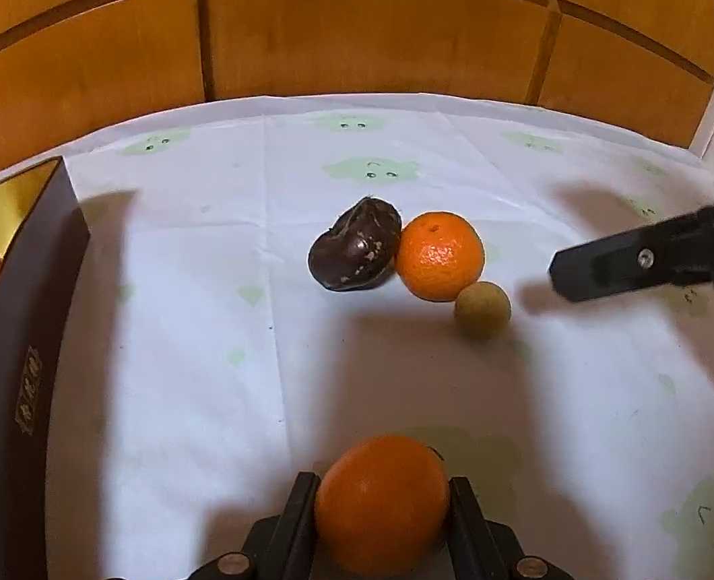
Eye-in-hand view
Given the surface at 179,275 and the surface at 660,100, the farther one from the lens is the surface at 660,100.
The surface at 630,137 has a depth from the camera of 48.2 cm.
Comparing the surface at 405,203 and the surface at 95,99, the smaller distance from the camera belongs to the surface at 405,203.
